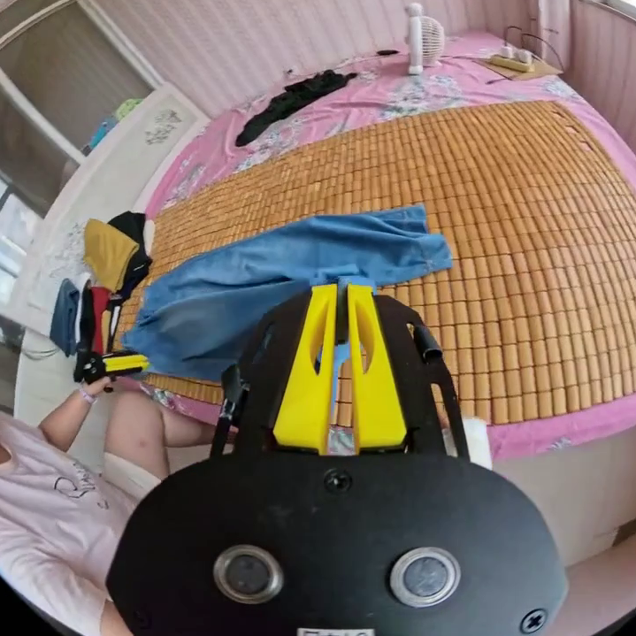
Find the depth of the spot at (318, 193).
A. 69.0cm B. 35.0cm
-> A
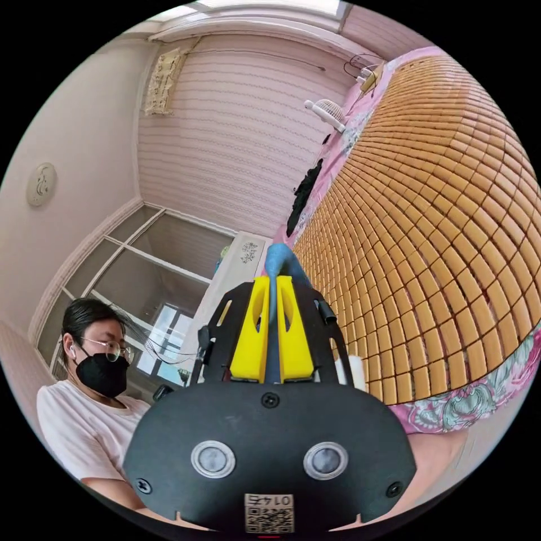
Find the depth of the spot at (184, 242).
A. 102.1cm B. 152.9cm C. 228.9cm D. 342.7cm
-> C
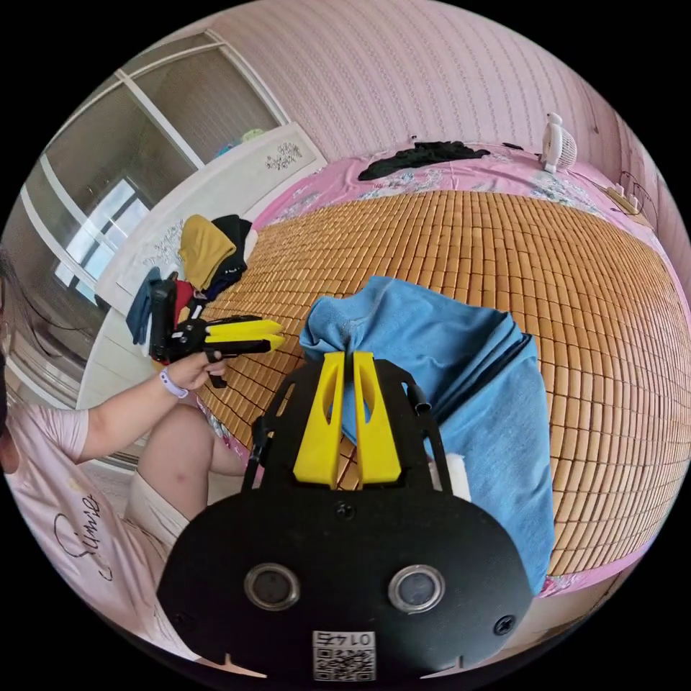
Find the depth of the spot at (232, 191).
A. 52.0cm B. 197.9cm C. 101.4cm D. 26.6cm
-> C
